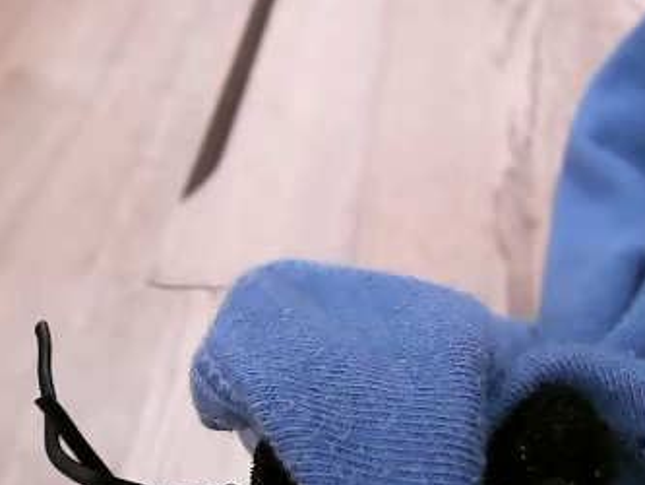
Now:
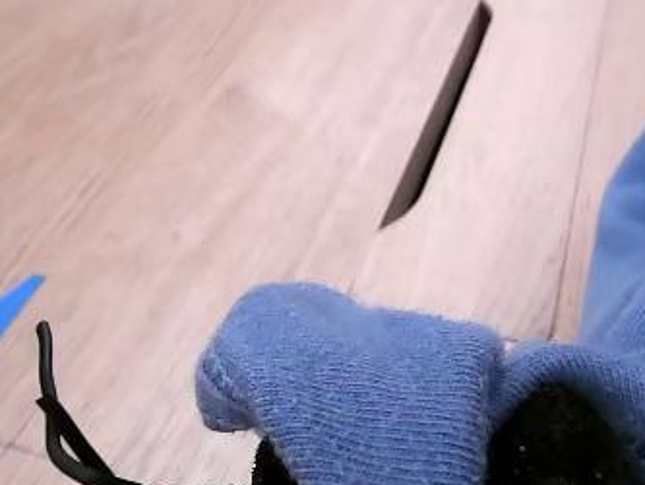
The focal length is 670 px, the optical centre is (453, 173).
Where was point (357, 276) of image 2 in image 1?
[160, 252]
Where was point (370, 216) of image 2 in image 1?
[171, 189]
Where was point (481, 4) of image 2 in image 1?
out of view
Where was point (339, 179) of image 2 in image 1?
[136, 155]
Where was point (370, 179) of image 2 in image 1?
[169, 150]
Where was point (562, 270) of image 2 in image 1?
[357, 213]
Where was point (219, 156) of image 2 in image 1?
[6, 148]
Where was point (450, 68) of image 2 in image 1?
[245, 23]
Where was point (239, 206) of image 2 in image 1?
[32, 198]
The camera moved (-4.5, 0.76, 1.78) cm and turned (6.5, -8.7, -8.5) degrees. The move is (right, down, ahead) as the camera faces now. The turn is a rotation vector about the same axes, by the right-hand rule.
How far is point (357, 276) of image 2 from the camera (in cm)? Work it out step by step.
Match in image 1: (160, 252)
Lens distortion: small
Without the rotation = (160, 252) rotated by (-6.5, 8.7, 8.5) degrees = (257, 288)
Disparity in x = 257 - 357 = -100 px
Pixels from centre = 257 - 453 = -196 px
Depth = (focal length * move right - pixels from centre * move ahead) / disparity = (670 * (-4.5) - (-196) * 1.78) / (-100) = (-3015 - (-348.88)) / (-100) = -2666.12 / (-100) = 26.7 cm
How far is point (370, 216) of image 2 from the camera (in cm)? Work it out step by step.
Match in image 1: (171, 189)
Lens distortion: small
Without the rotation = (171, 189) rotated by (-6.5, 8.7, 8.5) degrees = (278, 230)
Disparity in x = 278 - 370 = -92 px
Pixels from centre = 278 - 453 = -175 px
Depth = (focal length * move right - pixels from centre * move ahead) / disparity = (670 * (-4.5) - (-175) * 1.78) / (-92) = (-3015 - (-311.5)) / (-92) = -2703.5 / (-92) = 29.4 cm
